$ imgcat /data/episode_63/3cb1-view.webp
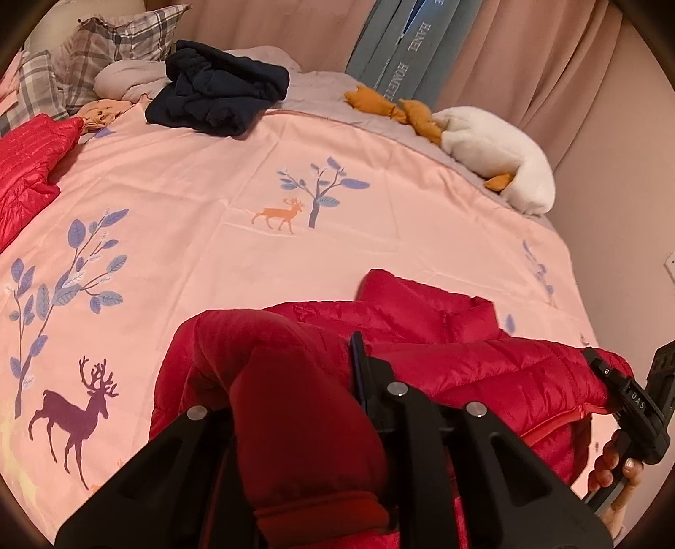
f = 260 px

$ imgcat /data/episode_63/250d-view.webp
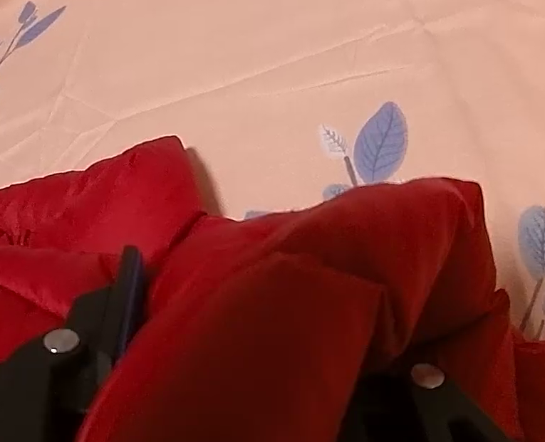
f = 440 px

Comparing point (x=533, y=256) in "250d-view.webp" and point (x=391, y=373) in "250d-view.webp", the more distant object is point (x=533, y=256) in "250d-view.webp".
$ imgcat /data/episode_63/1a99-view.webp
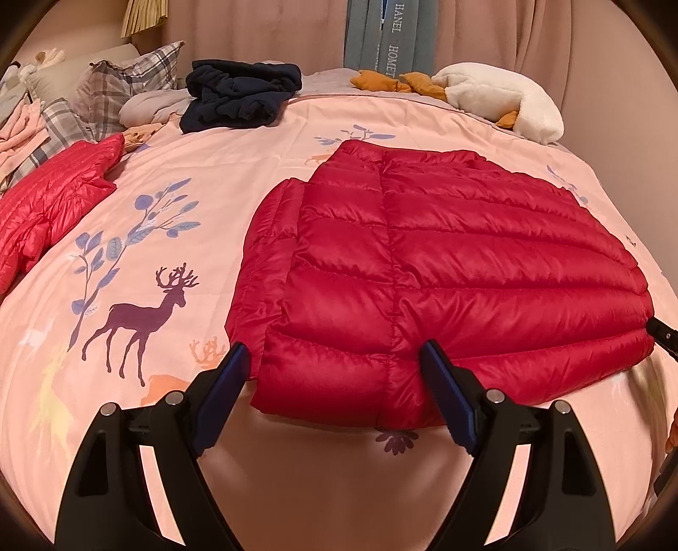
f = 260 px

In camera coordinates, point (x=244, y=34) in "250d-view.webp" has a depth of 25.3cm.
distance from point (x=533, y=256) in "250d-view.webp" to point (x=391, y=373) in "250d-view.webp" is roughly 9.8cm
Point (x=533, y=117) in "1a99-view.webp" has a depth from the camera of 49.8cm.
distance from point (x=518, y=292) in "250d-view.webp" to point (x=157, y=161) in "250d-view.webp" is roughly 15.6cm
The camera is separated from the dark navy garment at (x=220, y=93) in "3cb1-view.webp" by 37.4cm.
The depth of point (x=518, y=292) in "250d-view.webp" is 14.1cm.
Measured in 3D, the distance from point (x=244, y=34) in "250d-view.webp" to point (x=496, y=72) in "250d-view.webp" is 15.2cm.
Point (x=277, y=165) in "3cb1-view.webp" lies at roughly 41.6cm from the camera.
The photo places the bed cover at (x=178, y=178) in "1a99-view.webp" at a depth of 33.0cm.
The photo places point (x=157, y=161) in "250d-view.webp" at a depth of 18.3cm.
